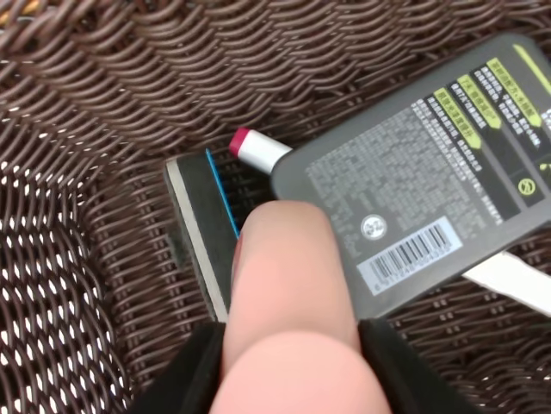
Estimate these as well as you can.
Question: Please compare the point at 120,59 and the point at 194,148 and say which is nearer to the camera.
Answer: The point at 120,59 is nearer.

Question: How much farther than the point at 369,109 is the point at 362,99 from the camera, in mm? A rough figure will do.
Answer: It's 47 millimetres farther away.

Question: Estimate how far from the lens the dark pump bottle at 413,185 is. In mm, please. A rough figure will do.
Answer: 169 millimetres from the camera.

Question: How far away from the viewer does the point at 20,166 sit, in mm? A rough figure will do.
Answer: Roughly 209 millimetres.

